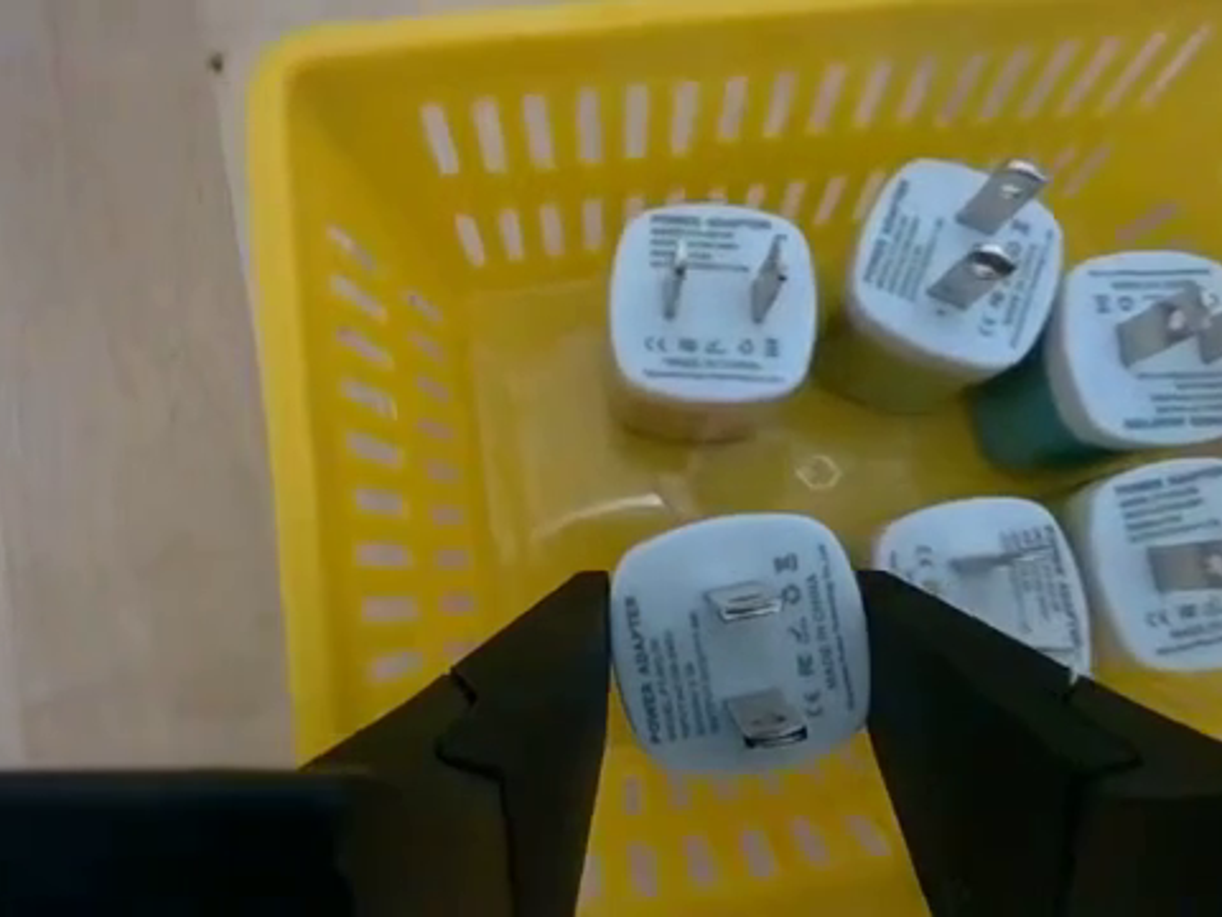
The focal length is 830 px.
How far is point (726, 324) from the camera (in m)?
0.115
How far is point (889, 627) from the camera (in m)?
0.092
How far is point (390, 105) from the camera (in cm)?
10.6
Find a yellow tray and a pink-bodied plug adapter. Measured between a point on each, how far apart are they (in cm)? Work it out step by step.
Yellow tray: at (357, 383), depth ≈ 10.8 cm
Pink-bodied plug adapter: at (729, 635), depth ≈ 9.6 cm
Difference in the image plane ≈ 5.7 cm
Depth difference = 10.8 - 9.6 = 1.2 cm
Straight-line distance = √(difference in the image plane² + depth difference²) = √(5.7² + 1.2²) = 5.8 cm
